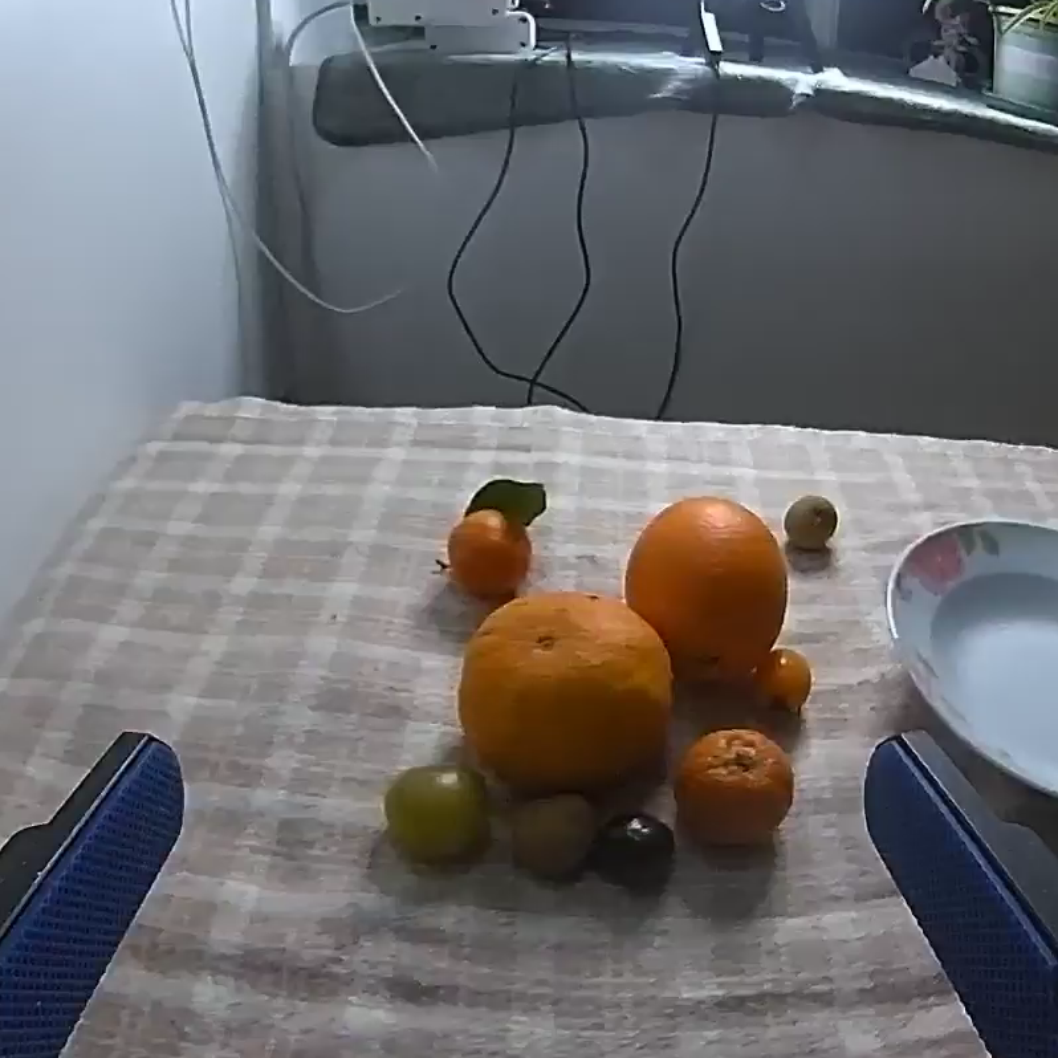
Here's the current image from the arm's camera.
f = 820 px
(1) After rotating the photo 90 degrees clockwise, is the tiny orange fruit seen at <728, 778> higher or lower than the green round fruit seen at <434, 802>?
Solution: lower
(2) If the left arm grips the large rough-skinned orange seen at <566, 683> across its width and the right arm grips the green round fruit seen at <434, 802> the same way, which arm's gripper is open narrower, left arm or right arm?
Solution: right arm
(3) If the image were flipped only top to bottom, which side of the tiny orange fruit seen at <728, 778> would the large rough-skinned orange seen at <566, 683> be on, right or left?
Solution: left
